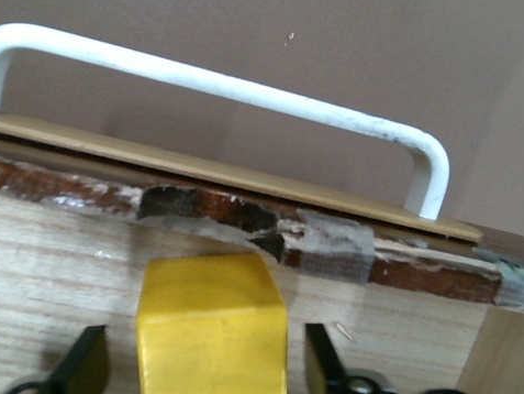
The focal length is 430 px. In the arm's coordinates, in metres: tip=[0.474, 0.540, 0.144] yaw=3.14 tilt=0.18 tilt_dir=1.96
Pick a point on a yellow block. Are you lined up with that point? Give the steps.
Yellow block: at (212, 347)
Spot straight below the gripper: (206, 339)
Gap right in the image ≈ 0.002 m
Gap up in the image ≈ 0.016 m
Image right, in the arm's axes = (cos(yaw), sin(yaw)) = (cos(3.14), sin(3.14)) = (-1.000, 0.002)
Image up, in the arm's axes = (-sin(yaw), cos(yaw)) = (-0.002, -1.000)
Move = gap right * image right + gap up * image up = 0.002 * (-1.000, 0.002) + 0.016 * (-0.002, -1.000) = (-0.002, -0.016) m
Target = tip + move = (0.474, 0.540) + (-0.002, -0.016) = (0.472, 0.524) m
Distance to move = sqrt((-0.002)^2 + (-0.016)^2) = 0.016 m
Lined up (within 0.02 m)? 0.016 < 0.02, so yes
